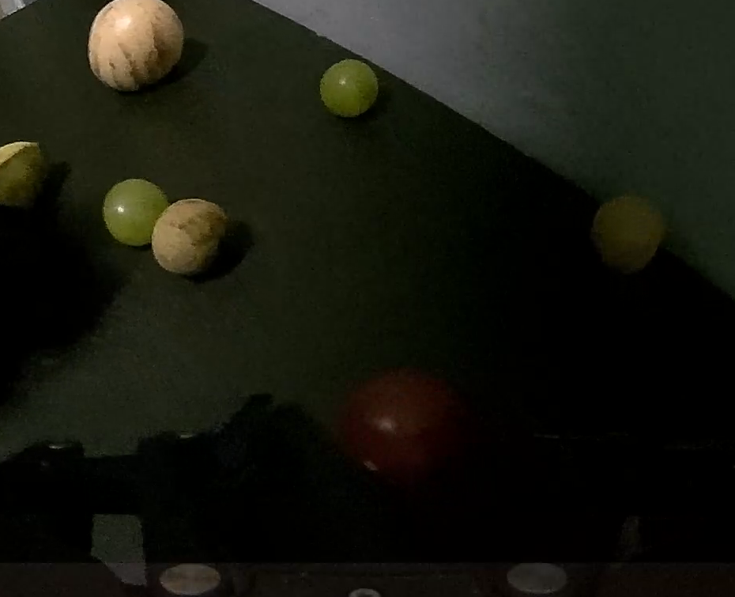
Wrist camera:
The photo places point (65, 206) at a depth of 236 millimetres.
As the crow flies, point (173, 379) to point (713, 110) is 198 millimetres.
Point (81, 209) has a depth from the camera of 234 millimetres.
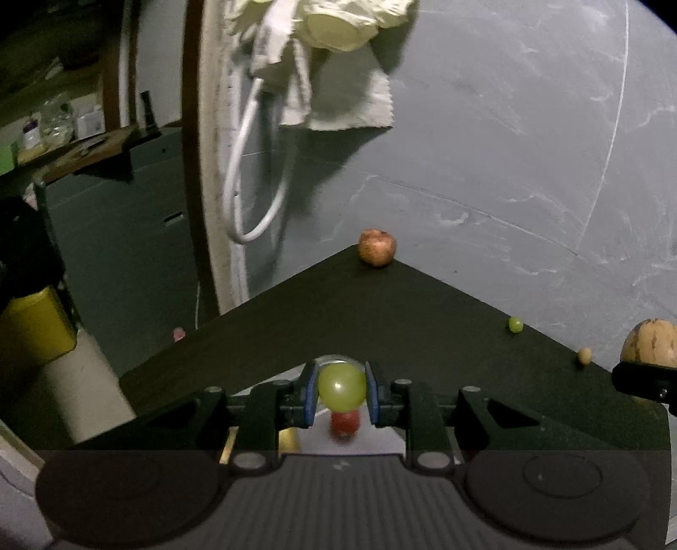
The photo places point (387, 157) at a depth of 485 millimetres.
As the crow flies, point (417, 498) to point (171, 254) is 1102 millimetres.
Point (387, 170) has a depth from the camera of 497 millimetres.
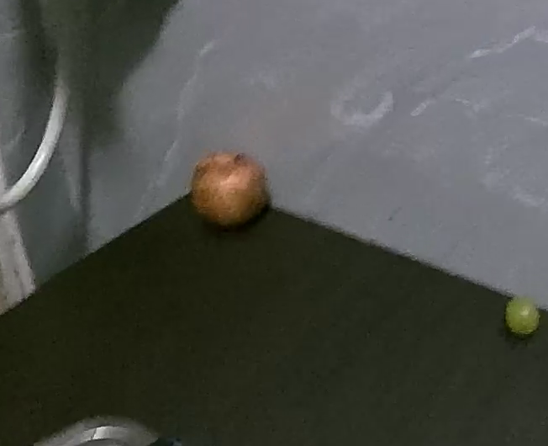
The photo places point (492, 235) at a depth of 442 millimetres.
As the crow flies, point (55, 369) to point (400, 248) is 284 millimetres.
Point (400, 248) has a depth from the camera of 501 millimetres.
